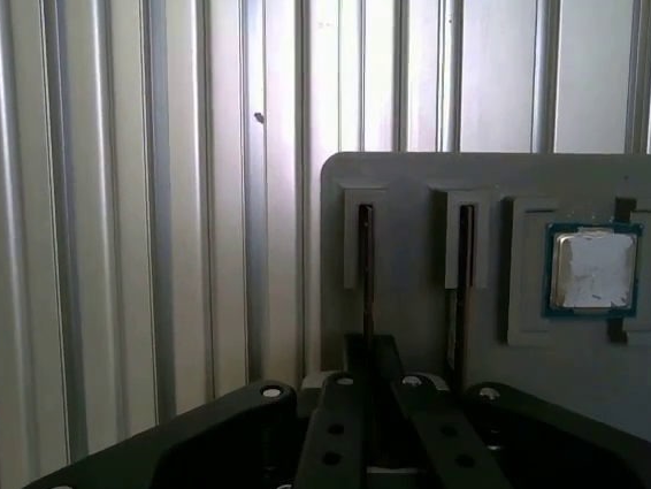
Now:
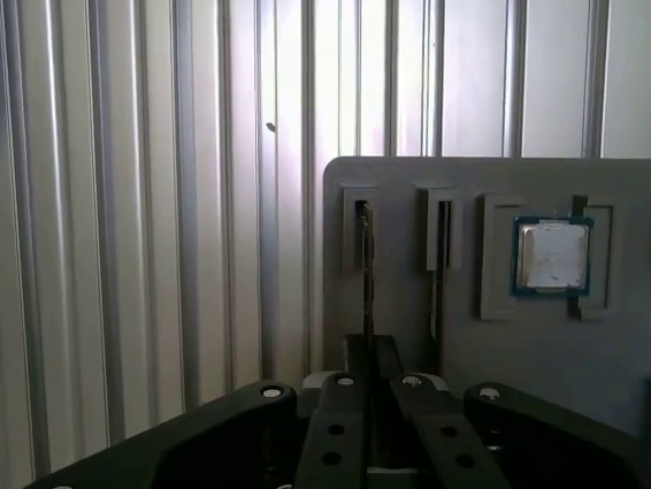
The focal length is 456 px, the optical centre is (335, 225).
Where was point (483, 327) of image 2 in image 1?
[511, 352]
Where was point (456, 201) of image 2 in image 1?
[480, 206]
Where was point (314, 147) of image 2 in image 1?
[310, 139]
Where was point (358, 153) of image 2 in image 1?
[361, 146]
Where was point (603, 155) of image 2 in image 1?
[650, 150]
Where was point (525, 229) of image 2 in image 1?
[561, 238]
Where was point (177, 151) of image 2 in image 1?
[149, 144]
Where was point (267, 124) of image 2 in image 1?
[254, 115]
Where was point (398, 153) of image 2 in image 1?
[409, 146]
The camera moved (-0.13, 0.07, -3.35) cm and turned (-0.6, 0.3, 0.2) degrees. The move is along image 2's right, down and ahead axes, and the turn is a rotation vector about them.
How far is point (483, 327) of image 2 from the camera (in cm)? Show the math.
In image 1: (511, 352)
Lens distortion: small
Without the rotation = (511, 352) rotated by (0.6, -0.3, -0.2) degrees = (508, 346)
Parallax in x = 508 - 483 = 25 px
Pixels from centre = 508 - 335 = 173 px
Depth = (focal length · move right - pixels from centre · move ahead) / parallax = (456 · (-0.13) - 173 · (-3.35)) / 25 = (-59.28 - (-579.55)) / 25 = 520.27 / 25 = 20.8 cm
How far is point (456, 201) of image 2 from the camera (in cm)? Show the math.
In image 1: (480, 206)
Lens distortion: small
Without the rotation = (480, 206) rotated by (0.6, -0.3, -0.2) degrees = (477, 201)
Parallax in x = 477 - 456 = 21 px
Pixels from centre = 477 - 335 = 142 px
Depth = (focal length · move right - pixels from centre · move ahead) / parallax = (456 · (-0.13) - 142 · (-3.35)) / 21 = (-59.28 - (-475.7)) / 21 = 416.42 / 21 = 19.8 cm
